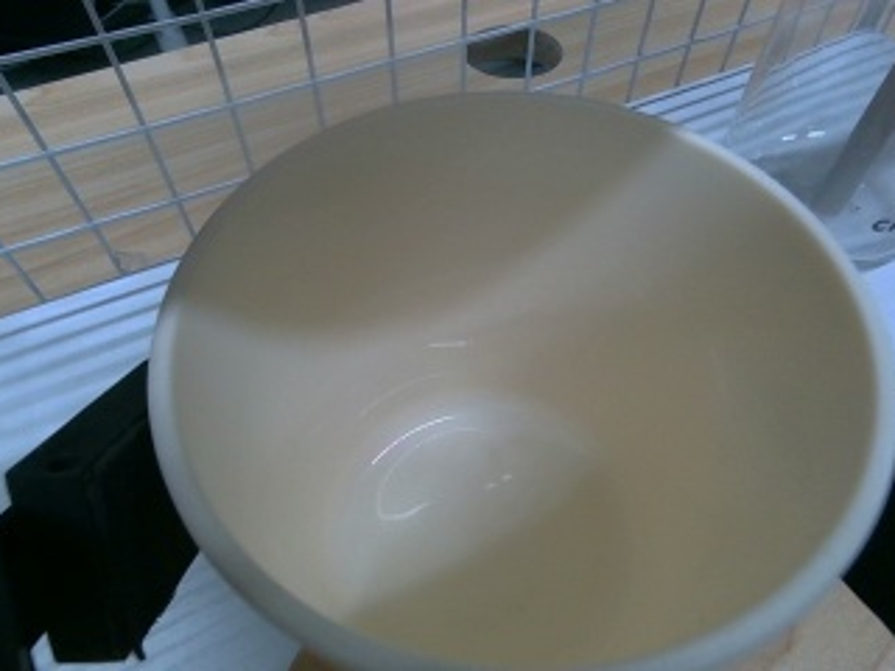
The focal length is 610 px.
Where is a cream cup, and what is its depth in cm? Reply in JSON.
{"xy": [513, 390], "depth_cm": 12.7}
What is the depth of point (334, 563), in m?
0.106
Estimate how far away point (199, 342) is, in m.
0.074
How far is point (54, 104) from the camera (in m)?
0.277
